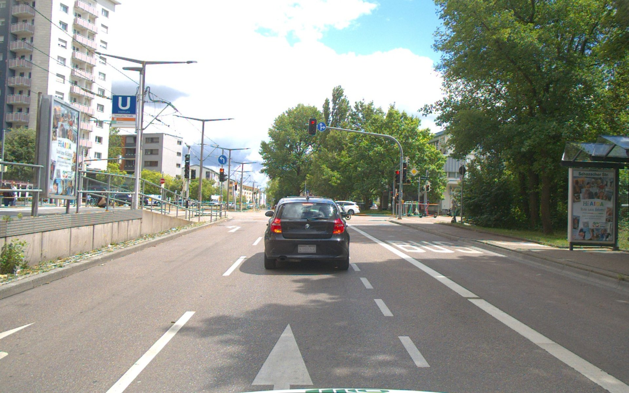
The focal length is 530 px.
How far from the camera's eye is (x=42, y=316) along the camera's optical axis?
251 inches

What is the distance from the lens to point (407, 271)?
10.6m

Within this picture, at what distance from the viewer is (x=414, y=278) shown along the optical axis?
9.67m

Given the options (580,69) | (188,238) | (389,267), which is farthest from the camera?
(580,69)

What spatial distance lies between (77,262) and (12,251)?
172 cm

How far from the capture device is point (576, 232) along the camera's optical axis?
14880 mm

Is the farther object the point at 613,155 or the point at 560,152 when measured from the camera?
the point at 560,152

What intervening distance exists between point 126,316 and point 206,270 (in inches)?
149

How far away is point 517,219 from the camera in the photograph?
2591cm

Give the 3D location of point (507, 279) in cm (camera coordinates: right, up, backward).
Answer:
(349, -152, -980)

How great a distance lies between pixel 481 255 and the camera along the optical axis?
13.9 m

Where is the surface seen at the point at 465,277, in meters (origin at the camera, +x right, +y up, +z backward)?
(2.73, -1.51, -9.92)

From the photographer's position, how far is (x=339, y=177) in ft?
228

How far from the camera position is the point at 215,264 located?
443 inches

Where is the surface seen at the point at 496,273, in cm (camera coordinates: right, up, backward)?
(352, -152, -1051)

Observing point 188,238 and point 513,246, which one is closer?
point 513,246

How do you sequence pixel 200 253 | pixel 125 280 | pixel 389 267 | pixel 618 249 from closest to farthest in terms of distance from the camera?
pixel 125 280, pixel 389 267, pixel 200 253, pixel 618 249

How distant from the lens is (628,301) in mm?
7921

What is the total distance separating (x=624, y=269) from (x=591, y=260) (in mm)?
1526

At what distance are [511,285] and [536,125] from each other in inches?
441

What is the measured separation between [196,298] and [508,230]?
18023mm

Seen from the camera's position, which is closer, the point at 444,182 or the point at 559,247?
the point at 559,247

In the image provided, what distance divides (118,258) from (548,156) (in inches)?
668
